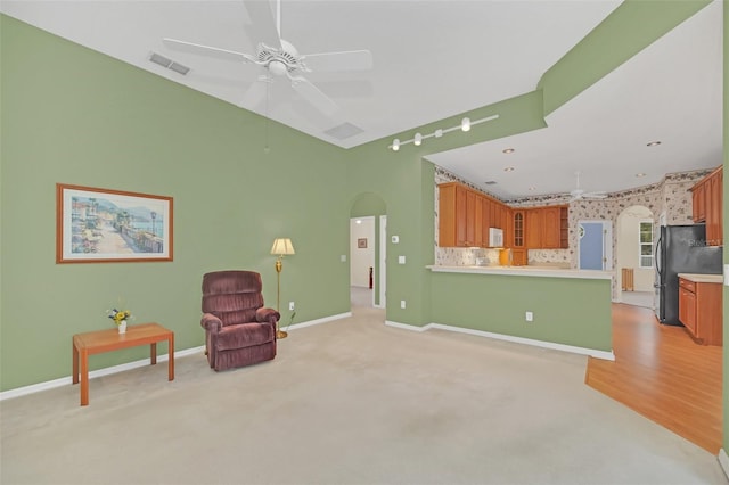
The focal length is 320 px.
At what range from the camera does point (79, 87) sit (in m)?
3.09

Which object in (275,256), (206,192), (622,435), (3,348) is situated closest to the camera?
(622,435)

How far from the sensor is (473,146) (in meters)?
4.38

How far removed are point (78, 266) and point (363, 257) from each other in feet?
26.9

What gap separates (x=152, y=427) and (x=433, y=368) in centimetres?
253

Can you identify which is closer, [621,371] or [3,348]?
[3,348]

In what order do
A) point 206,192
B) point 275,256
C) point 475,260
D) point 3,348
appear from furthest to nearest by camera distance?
point 475,260 > point 275,256 > point 206,192 > point 3,348

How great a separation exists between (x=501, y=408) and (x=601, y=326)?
7.10 ft

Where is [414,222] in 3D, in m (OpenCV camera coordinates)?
(0.80, -0.32, 5.07)

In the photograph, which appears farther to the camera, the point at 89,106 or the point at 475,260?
the point at 475,260

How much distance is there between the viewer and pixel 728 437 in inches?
72.9

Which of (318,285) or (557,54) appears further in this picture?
(318,285)

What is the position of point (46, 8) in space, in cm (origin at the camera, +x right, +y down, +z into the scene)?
(-267, -196, 264)

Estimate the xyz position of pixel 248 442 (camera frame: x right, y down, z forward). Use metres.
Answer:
(-0.77, 1.33, 2.10)

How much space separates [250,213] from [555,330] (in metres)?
4.44

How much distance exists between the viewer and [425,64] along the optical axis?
127 inches

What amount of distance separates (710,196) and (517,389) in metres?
4.40

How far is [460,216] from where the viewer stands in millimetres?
5387

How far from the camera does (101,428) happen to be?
225 cm

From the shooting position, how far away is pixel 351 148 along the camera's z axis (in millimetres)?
5934

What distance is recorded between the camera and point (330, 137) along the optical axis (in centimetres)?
542

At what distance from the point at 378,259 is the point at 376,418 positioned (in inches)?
193

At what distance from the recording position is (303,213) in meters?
5.27
